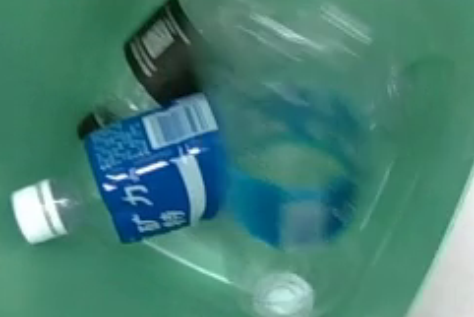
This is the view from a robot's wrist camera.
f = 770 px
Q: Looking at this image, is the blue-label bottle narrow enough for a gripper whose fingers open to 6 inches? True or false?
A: true
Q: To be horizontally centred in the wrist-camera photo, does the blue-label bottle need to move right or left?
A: right
